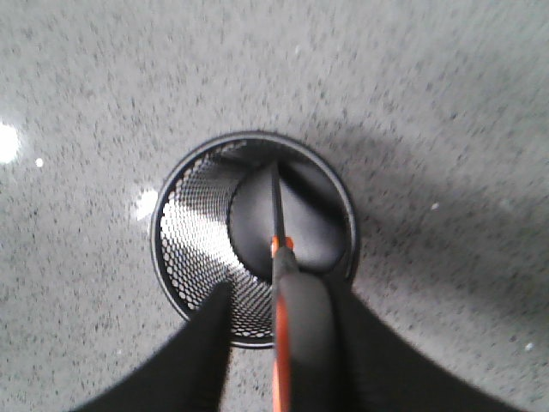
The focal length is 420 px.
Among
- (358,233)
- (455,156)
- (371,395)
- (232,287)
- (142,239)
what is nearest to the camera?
(371,395)

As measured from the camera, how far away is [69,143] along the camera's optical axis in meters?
0.297

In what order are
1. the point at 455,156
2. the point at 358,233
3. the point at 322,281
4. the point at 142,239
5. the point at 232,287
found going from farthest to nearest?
the point at 142,239 > the point at 455,156 > the point at 232,287 > the point at 358,233 > the point at 322,281

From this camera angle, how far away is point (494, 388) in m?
0.242

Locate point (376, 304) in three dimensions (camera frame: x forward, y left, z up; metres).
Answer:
(0.256, -0.060, -0.065)

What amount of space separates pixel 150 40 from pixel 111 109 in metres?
0.054

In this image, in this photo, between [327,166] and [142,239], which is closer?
[327,166]

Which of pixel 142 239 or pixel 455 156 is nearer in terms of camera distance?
pixel 455 156

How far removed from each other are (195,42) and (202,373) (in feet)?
0.817

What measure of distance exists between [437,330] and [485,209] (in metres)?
0.075

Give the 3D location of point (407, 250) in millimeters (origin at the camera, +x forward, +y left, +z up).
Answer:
(252, -78, -32)

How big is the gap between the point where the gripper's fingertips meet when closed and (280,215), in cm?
9.8

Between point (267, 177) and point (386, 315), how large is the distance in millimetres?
110

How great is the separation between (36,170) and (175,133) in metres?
0.108

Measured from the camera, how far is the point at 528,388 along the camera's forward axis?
23.9cm

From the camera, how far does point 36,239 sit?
30.2cm

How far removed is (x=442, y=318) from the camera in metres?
0.248

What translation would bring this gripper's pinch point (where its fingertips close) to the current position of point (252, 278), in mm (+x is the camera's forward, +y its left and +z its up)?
(134, 16, -17)

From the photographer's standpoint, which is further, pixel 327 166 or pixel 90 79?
pixel 90 79

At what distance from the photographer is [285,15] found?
0.877ft

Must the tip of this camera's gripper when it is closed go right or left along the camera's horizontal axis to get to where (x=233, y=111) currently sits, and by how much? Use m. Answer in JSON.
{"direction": "left", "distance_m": 0.030}

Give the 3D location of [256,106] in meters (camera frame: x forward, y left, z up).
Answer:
(0.271, 0.014, 0.059)

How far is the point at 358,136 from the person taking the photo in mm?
259

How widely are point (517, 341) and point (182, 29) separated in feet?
0.919

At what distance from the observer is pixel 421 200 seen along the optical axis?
0.251 meters

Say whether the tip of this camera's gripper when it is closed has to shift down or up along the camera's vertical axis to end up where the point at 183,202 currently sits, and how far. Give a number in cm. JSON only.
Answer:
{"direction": "up", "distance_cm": 2.9}

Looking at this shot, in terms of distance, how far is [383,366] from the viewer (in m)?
0.072
